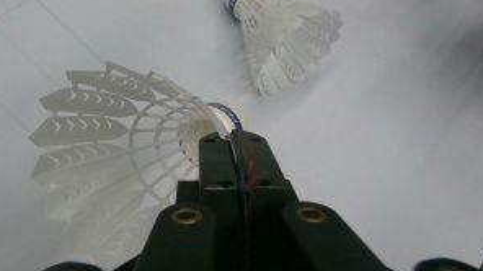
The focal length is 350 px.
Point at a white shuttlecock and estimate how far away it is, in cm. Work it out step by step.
Pixel: (288, 26)
Edge pixels: (246, 41), (330, 10)
Apparent size = √((330 - 246)² + (41 - 10)²) = 90 px
Real size ≈ 5.2 cm
Distance from the camera = focal length · real size / apparent size = 350 · 5.2 / 90 = 20.2 cm
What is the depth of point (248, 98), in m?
0.240
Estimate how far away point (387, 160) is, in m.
0.258
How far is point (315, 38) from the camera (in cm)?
23.3
